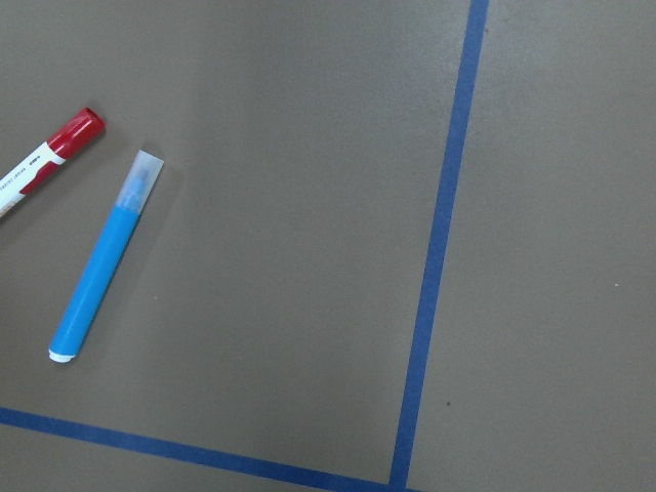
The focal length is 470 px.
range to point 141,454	281 millimetres
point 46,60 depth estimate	291 millimetres
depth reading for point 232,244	280 millimetres
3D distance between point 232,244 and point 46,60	164 millimetres
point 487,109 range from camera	271 millimetres
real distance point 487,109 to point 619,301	131 millimetres
